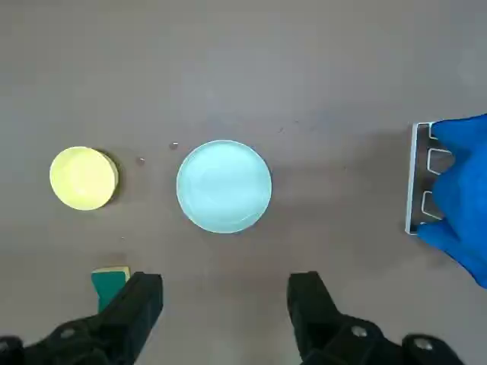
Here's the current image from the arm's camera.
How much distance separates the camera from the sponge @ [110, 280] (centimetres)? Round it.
59 centimetres.
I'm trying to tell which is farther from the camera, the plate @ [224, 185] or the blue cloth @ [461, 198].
The plate.
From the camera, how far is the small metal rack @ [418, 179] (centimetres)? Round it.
58 centimetres.
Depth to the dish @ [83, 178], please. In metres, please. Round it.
0.57 metres.
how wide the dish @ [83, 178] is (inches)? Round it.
5 inches.
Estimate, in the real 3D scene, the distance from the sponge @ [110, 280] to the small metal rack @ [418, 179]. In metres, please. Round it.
0.65 metres.
